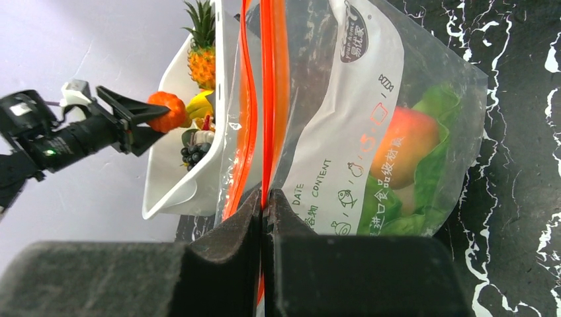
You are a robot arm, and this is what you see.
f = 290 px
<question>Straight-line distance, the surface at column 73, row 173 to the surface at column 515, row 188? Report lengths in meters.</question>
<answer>0.825 m</answer>
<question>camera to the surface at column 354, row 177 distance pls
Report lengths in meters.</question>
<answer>0.168 m</answer>
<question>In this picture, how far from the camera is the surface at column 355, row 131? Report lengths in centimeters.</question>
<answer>16.4 cm</answer>
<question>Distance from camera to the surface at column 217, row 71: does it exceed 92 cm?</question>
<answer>No</answer>
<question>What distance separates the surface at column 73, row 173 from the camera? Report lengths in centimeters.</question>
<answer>68.0 cm</answer>
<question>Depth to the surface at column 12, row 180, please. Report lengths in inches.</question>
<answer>15.0 in</answer>
